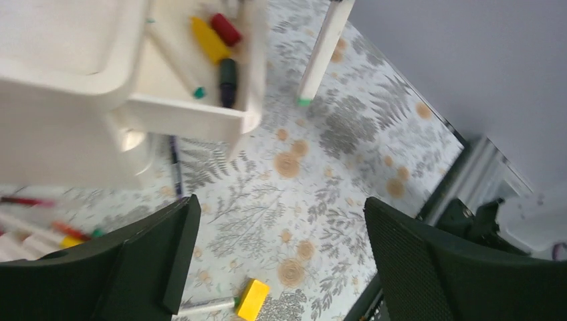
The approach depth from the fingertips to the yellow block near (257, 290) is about 3.5 cm.
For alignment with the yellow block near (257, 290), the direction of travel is left.
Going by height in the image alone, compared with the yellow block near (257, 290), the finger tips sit higher.
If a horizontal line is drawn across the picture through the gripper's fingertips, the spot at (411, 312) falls below it.
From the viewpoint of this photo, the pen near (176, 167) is 42.5 cm away.
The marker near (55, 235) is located 34.5 cm from the end effector's fingertips.
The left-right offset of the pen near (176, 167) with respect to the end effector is 15.9 cm left.
